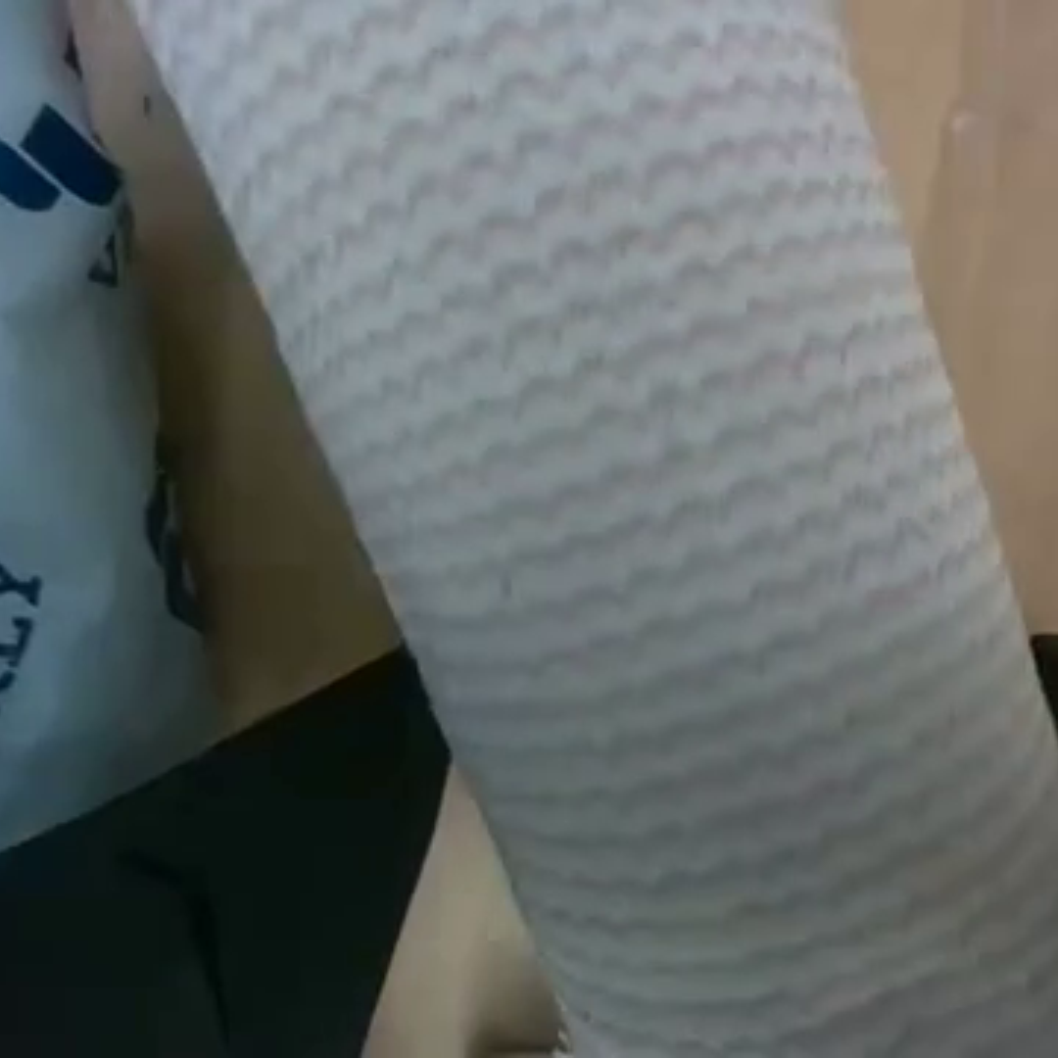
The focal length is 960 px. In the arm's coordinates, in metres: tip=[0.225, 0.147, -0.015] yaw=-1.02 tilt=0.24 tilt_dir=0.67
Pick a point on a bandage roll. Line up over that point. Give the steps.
Bandage roll: at (650, 504)
Spot straight below the gripper: (763, 691)
Gap right in the image ≈ -0.011 m
Gap up in the image ≈ 0.026 m
Image right, in the arm's axes = (cos(yaw), sin(yaw)) = (cos(-1.02), sin(-1.02)) = (0.523, -0.852)
Image up, in the arm's axes = (-sin(yaw), cos(yaw)) = (0.852, 0.523)
Move = gap right × image right + gap up × image up = -0.011 × (0.523, -0.852) + 0.026 × (0.852, 0.523) = (0.016, 0.023) m
Goal = tip + move = (0.225, 0.147) + (0.016, 0.023) = (0.241, 0.170) m
Length of the move = √(0.016² + 0.023²) = 0.028 m
Already lined up (within 0.02 m)? 0.028 ≥ 0.02, so no
